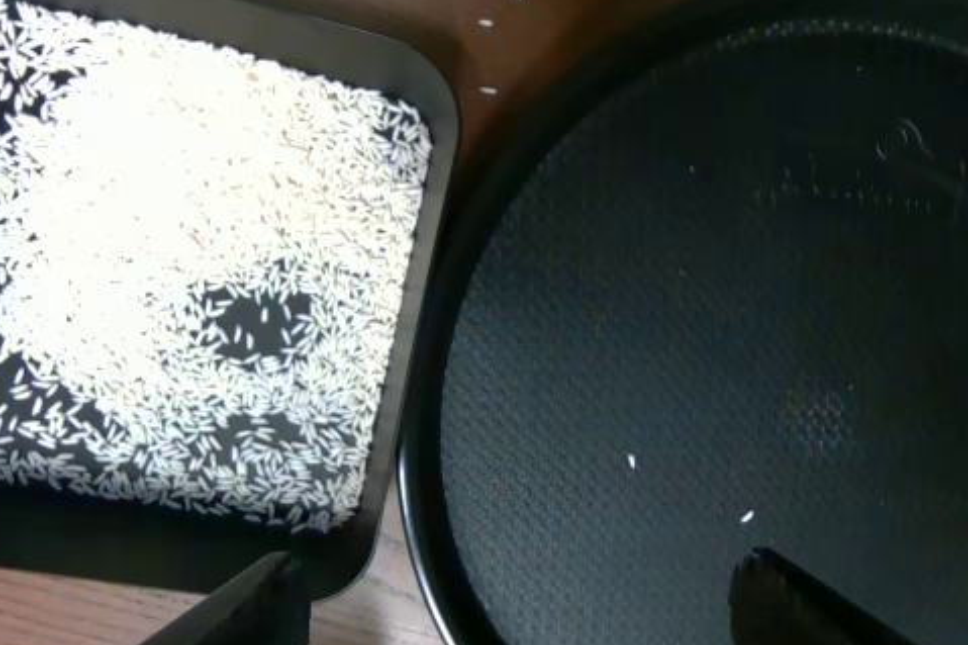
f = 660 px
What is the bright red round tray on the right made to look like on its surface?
It's black, not red, with a textured surface.
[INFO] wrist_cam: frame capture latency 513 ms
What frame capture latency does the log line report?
The log line reports a frame capture latency of 513 ms.
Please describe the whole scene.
A dark rectangular tray with many white, rice-like grains spread across it sits on the left, next to a large round black tray with only a few grains on it. Both rest on a brown wooden-looking surface. Two dark gripper fingers poke in at the bottom edge.
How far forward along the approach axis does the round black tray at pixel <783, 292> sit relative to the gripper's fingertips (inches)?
7.3 inches
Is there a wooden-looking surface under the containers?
Yes, a brown wooden-looking surface shows beneath them.
